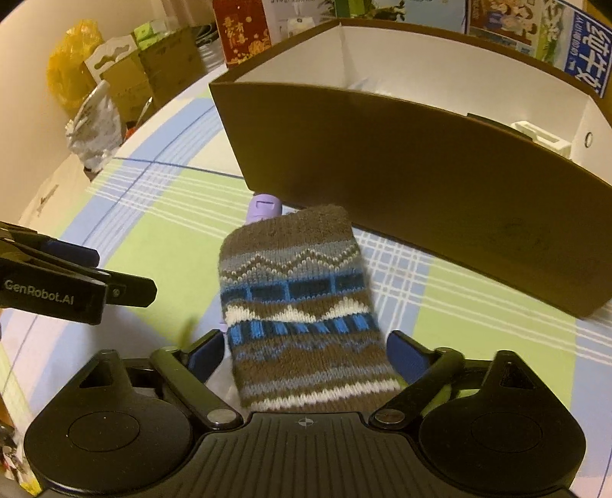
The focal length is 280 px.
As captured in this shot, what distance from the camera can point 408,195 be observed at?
175mm

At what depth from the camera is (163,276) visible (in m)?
0.235

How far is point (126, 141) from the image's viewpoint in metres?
0.400

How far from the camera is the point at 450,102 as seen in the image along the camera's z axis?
0.300 metres

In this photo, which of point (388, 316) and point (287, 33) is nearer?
point (388, 316)

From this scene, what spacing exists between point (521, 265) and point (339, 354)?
14.5cm

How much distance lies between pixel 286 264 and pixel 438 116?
0.120 meters

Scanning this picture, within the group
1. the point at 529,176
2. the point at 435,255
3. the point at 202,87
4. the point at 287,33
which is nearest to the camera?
the point at 529,176

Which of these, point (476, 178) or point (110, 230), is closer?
point (476, 178)

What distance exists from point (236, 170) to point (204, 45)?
1.285m

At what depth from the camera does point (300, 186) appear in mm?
226

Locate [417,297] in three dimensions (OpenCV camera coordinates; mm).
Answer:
(81, 23, 195)

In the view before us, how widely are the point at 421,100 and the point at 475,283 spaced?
0.899 feet

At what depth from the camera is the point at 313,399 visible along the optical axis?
0.408ft

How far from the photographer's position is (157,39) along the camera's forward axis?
0.860 m

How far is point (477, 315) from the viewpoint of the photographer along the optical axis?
0.179 meters

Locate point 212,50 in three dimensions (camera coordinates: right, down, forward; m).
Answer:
(-0.468, -1.079, 1.085)

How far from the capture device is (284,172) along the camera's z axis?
0.222 m

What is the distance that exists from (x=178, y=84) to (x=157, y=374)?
1.327 m

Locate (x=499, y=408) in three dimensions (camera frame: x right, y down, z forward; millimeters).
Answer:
(47, 35, 51)

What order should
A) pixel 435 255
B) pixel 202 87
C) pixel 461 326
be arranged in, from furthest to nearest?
pixel 202 87 > pixel 435 255 > pixel 461 326

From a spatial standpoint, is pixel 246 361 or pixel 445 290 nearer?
pixel 246 361

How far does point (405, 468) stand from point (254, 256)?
0.149m
